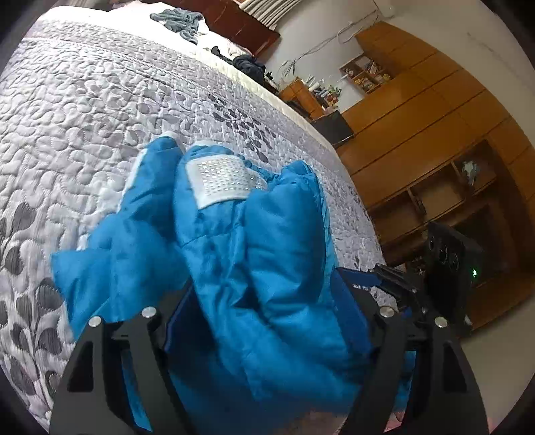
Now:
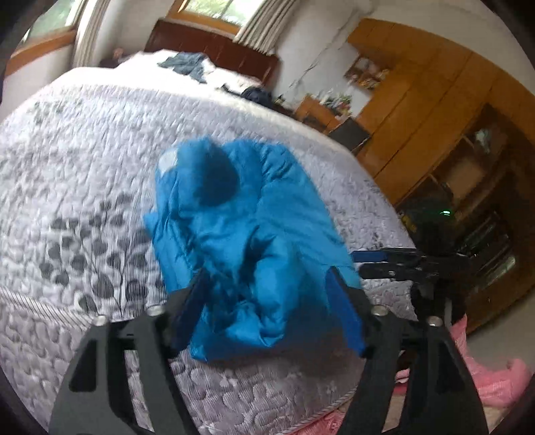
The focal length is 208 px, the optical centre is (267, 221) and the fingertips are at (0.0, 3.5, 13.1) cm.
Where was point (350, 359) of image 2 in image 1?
[326, 419]
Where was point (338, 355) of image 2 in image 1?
[314, 418]
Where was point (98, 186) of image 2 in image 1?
out of view
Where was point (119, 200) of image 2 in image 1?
[16, 222]
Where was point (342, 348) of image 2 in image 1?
[319, 410]
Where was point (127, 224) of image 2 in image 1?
[26, 271]
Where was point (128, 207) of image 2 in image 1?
[27, 236]
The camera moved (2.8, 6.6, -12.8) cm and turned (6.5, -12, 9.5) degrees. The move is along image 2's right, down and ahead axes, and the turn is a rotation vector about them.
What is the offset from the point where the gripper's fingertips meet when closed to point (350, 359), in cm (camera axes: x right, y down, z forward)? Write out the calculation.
Same point in image 1: (326, 419)
Lens distortion: too large to triangulate
Estimated depth ≈ 24.8 cm
Right of the camera ≈ 12.9 cm
Down from the camera ≈ 21.4 cm
From the fingertips = (right, down, depth) - fingertips = (12.9, 21.4, 24.8) - (0.0, 3.5, 13.1) = (12.9, 17.9, 11.7) cm
Would the fingertips close on that exact spot? no
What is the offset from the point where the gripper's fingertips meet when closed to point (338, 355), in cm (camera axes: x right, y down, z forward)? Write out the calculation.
Same point in image 1: (314, 418)
Lens distortion: too large to triangulate
Estimated depth ≈ 24.5 cm
Right of the camera ≈ 10.4 cm
Down from the camera ≈ 19.7 cm
From the fingertips = (right, down, depth) - fingertips = (10.4, 19.7, 24.5) - (0.0, 3.5, 13.1) = (10.4, 16.2, 11.4) cm
Would the fingertips close on that exact spot? no
